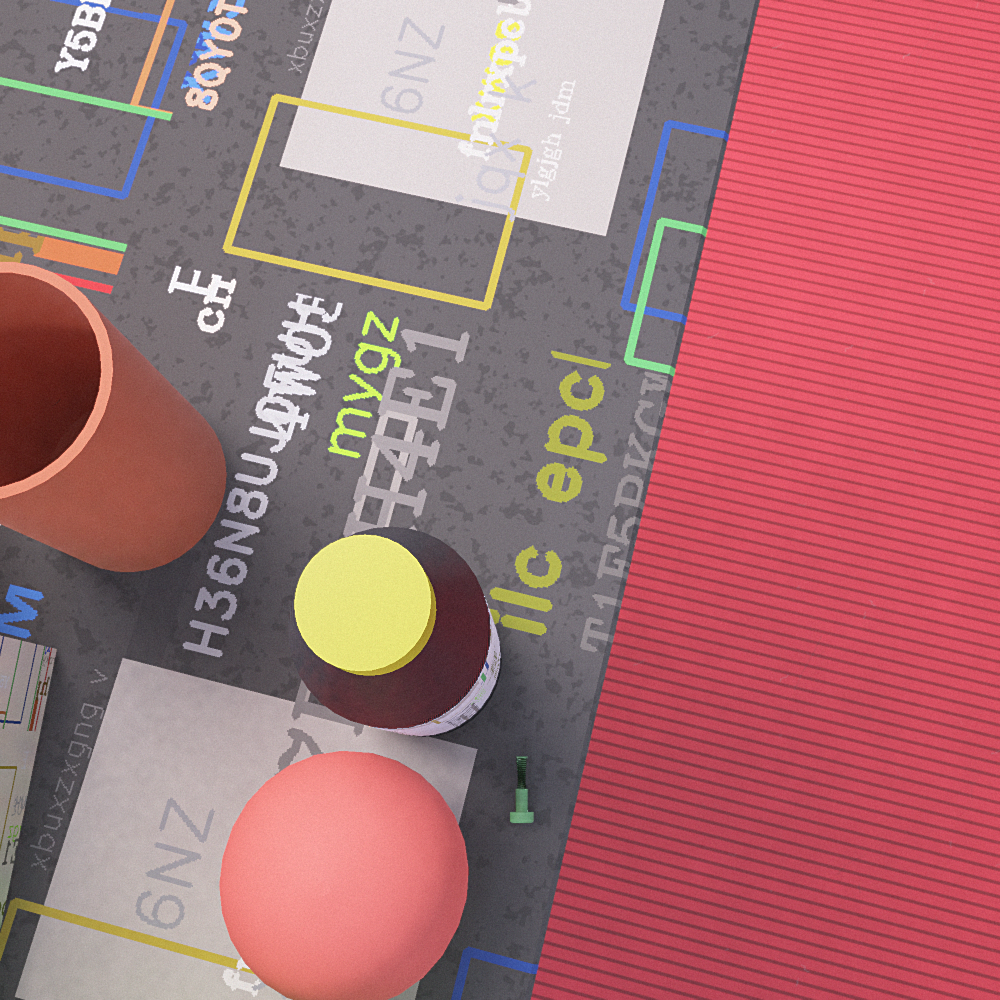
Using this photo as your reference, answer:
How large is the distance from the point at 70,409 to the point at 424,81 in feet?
0.58

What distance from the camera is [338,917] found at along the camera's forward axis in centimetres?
30.5

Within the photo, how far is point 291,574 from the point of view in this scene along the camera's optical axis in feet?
1.31

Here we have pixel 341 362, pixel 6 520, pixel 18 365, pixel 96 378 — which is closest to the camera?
pixel 6 520

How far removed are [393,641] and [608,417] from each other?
0.18 m

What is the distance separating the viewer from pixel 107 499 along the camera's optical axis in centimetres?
32.6

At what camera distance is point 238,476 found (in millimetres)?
407

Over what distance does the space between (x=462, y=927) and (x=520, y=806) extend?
0.04 metres

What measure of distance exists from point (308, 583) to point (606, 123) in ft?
0.82

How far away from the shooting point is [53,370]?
373 mm

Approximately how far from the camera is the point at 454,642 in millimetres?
280

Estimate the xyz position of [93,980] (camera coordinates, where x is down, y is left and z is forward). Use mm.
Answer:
(153, 130, 371)

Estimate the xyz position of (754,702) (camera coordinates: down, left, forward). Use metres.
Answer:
(0.224, -0.281, 1.284)

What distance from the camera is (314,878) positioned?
0.31 meters

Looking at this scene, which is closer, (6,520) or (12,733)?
(6,520)

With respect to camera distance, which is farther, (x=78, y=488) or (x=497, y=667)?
(x=497, y=667)

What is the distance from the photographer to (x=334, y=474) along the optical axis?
40.6 centimetres
